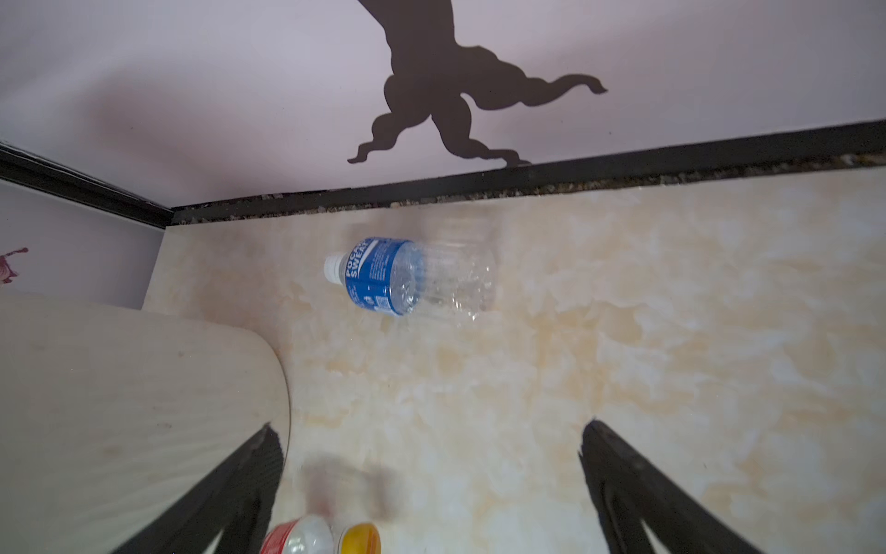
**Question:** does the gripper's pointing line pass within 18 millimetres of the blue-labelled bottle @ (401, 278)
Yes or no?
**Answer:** No.

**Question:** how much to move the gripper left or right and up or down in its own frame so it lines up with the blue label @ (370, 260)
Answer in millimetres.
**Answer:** 47 millimetres to the left, then 28 millimetres down.

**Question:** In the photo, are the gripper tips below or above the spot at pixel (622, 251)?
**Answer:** Below.

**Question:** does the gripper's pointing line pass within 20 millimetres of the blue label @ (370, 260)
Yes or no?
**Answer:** No.

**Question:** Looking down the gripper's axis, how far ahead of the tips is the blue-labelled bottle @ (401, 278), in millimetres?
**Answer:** 166 millimetres.

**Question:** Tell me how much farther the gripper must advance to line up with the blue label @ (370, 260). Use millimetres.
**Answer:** 172 millimetres.

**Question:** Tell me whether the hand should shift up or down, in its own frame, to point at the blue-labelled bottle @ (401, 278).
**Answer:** Down.

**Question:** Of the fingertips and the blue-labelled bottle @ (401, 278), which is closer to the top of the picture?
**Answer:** The blue-labelled bottle @ (401, 278).

